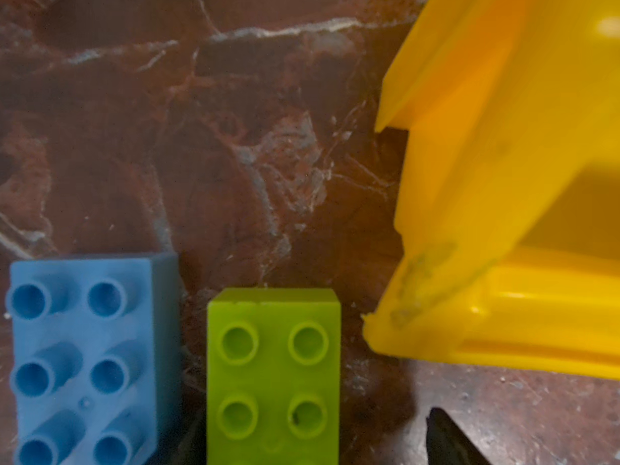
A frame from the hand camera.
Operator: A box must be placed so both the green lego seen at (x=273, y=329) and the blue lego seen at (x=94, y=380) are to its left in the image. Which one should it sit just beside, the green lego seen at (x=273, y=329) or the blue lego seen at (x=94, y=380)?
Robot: the green lego
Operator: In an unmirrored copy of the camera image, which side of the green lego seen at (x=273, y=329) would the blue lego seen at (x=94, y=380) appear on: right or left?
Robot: left
